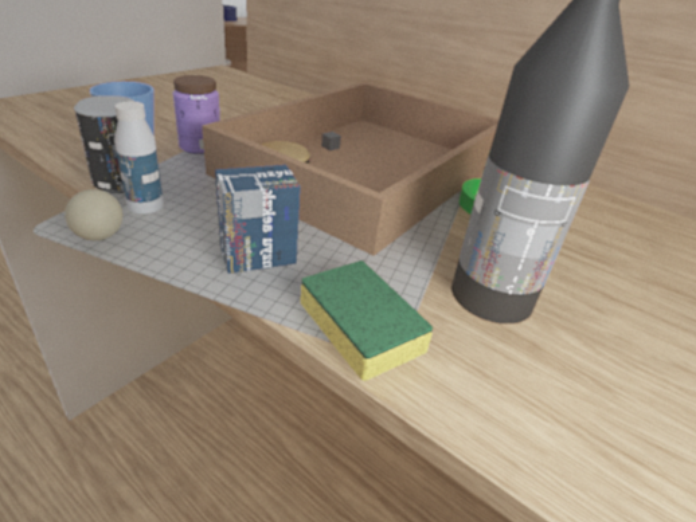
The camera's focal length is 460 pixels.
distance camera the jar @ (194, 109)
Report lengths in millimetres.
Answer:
Depth: 675 millimetres.
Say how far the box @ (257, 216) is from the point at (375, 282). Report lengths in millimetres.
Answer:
135 millimetres or so.
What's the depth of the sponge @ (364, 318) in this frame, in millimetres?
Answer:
Around 402 millimetres.
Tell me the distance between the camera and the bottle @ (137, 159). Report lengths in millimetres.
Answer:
It's about 524 millimetres away.
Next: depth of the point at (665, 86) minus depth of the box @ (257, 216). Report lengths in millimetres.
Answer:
Estimated 285 millimetres.
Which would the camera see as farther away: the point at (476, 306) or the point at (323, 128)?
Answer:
The point at (323, 128) sits farther back.
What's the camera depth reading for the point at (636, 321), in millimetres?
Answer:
491 millimetres, roughly.
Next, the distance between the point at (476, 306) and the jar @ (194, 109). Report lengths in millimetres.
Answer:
499 millimetres or so.
